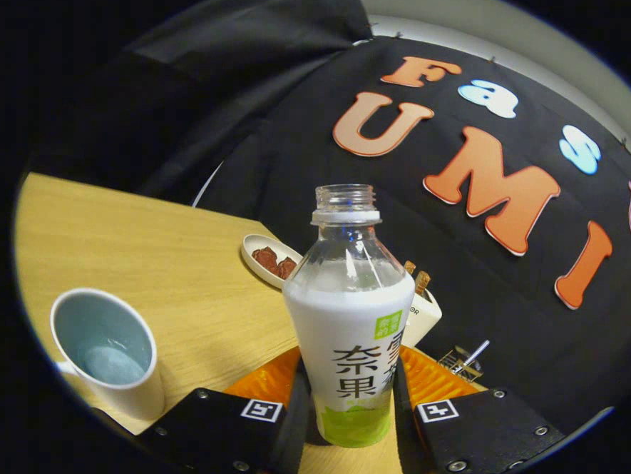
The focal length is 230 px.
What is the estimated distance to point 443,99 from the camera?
57.2 centimetres

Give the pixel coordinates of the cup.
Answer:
[105, 351]

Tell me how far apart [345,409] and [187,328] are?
209mm

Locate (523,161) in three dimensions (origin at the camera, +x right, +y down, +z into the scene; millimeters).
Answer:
(570, -265, 430)

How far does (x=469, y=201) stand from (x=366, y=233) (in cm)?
55.0

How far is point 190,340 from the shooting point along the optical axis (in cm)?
20.7

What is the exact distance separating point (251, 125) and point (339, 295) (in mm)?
1010

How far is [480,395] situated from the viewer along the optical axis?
0.051 m

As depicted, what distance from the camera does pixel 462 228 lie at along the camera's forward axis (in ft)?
1.628

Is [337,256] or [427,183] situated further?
[427,183]

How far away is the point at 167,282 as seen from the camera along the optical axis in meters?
0.268

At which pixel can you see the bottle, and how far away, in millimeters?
[349,319], 76 millimeters

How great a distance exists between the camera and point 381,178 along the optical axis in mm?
620

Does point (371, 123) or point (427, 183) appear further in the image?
point (371, 123)

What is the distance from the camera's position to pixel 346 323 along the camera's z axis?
0.077 metres

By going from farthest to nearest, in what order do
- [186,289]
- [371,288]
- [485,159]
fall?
1. [485,159]
2. [186,289]
3. [371,288]

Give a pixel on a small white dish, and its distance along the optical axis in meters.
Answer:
(265, 258), 0.487 meters

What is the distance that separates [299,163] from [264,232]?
0.969 ft

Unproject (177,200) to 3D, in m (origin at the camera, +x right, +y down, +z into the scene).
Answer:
(-0.597, -0.185, 0.869)

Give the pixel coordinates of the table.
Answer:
[176, 269]

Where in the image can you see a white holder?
(422, 315)

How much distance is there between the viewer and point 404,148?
1.963ft
